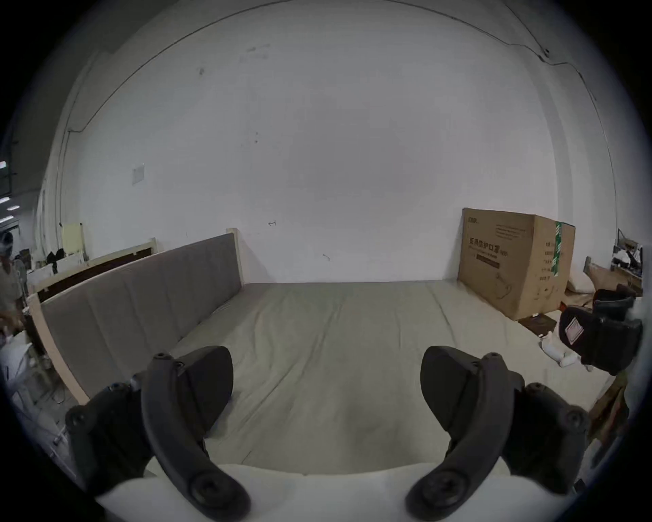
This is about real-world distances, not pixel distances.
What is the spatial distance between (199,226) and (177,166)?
521 millimetres

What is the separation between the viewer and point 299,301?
962 mm

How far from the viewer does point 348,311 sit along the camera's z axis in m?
0.843

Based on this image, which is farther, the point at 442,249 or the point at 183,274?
the point at 442,249

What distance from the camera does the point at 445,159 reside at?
96.6 cm

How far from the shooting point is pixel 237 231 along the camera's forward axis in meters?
1.151

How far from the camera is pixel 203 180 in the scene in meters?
1.072

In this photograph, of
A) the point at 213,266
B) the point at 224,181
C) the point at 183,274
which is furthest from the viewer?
the point at 224,181

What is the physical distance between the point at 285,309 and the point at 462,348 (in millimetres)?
756

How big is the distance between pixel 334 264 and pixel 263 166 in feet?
2.454

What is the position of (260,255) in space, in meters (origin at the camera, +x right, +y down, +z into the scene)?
(-0.426, -0.040, 1.198)

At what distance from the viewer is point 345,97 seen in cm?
90.5

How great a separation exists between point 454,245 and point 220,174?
161.9 centimetres

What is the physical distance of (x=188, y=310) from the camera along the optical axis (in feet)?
2.231

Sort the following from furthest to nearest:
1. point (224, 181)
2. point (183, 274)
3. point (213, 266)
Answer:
1. point (224, 181)
2. point (213, 266)
3. point (183, 274)

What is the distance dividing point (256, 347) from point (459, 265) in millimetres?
1305

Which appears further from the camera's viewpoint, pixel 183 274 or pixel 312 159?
pixel 312 159

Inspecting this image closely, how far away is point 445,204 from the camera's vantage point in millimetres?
1050

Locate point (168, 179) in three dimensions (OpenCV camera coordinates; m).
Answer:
(-1.203, -0.631, 1.061)

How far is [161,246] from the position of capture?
47.25 inches

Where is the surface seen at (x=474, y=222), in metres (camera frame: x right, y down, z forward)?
(0.905, -0.244, 0.942)

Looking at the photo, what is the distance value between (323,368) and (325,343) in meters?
0.122
